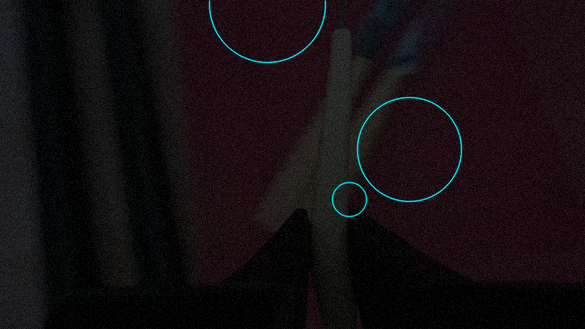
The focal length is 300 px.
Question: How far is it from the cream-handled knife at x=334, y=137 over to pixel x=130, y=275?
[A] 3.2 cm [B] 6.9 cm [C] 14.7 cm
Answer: [C]

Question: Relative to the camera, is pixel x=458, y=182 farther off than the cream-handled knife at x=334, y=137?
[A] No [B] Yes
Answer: [B]

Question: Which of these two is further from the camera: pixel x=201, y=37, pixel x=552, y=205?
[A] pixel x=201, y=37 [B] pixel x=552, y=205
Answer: [A]

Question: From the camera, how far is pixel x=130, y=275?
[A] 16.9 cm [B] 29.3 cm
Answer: [A]

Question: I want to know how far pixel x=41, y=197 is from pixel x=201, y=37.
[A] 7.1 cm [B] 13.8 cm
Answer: [B]

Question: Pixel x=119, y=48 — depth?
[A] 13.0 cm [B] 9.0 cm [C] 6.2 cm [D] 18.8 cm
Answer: [D]

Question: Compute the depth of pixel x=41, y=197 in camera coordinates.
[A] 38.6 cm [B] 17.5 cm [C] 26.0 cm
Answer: [B]

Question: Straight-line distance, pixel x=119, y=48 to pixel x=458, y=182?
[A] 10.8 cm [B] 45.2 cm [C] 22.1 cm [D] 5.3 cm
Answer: [C]

